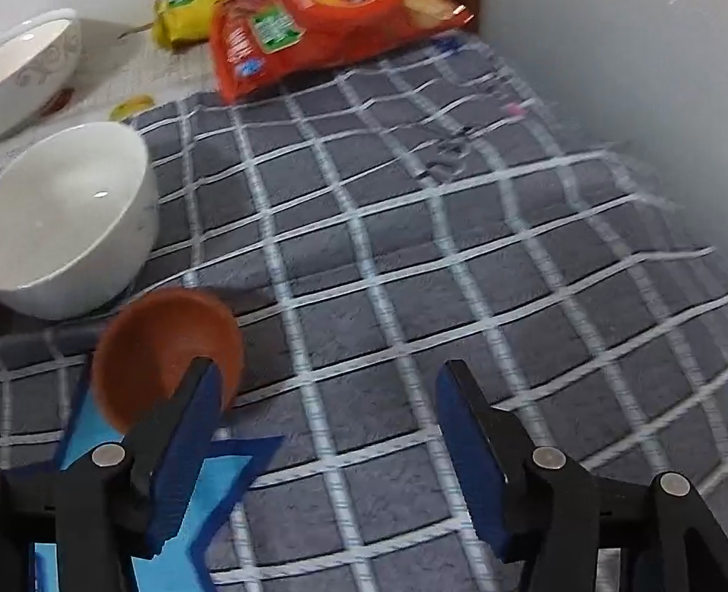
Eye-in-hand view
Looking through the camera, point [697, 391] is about 172 mm away.
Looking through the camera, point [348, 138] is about 274 mm away.
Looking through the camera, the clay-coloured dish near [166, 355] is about 194 mm away.
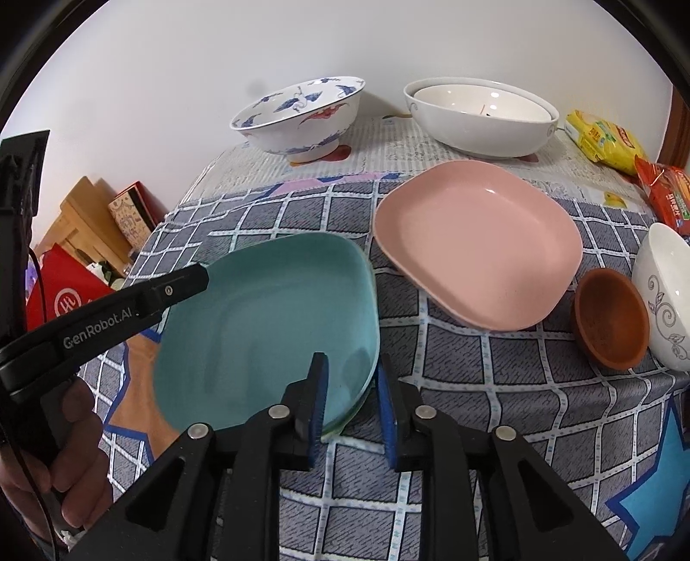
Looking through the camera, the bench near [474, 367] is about 138 mm away.
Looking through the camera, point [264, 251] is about 185 mm away.
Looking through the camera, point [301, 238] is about 179 mm away.
